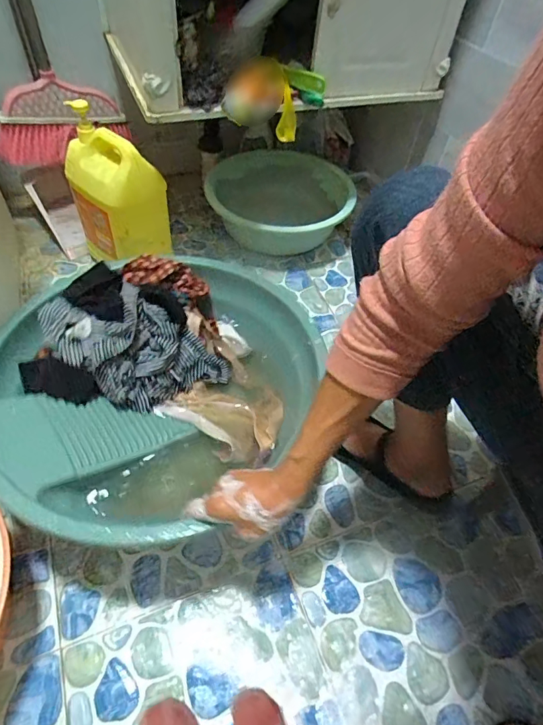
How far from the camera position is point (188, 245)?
108.3 centimetres

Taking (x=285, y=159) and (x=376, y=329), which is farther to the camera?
(x=285, y=159)

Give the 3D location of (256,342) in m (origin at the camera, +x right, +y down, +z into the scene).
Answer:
(-0.027, -0.035, 0.772)

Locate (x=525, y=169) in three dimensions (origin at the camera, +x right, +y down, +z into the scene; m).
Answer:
(0.147, -0.112, 0.253)

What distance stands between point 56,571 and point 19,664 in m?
0.104

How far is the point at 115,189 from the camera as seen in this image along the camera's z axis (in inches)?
32.77

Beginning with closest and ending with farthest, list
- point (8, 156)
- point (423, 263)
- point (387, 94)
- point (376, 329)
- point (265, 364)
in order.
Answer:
point (423, 263) → point (376, 329) → point (265, 364) → point (387, 94) → point (8, 156)

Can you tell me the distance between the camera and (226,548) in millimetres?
628

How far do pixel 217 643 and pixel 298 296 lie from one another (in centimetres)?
68.9

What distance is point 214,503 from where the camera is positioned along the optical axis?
0.476m

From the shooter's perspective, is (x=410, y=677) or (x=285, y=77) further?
(x=285, y=77)

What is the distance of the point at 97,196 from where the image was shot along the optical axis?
0.825 meters

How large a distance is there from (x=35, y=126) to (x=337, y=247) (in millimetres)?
783

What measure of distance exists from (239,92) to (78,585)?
826 millimetres

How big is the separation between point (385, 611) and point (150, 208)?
0.813m

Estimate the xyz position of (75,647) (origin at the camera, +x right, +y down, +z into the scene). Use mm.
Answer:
(-243, 352, 541)

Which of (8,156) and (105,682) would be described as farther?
(8,156)

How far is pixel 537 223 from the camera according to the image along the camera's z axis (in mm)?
269

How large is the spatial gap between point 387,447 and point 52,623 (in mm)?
522

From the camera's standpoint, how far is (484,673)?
549 mm

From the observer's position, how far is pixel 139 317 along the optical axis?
68.0 cm

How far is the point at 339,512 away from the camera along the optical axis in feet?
2.208

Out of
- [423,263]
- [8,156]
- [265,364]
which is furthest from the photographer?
[8,156]
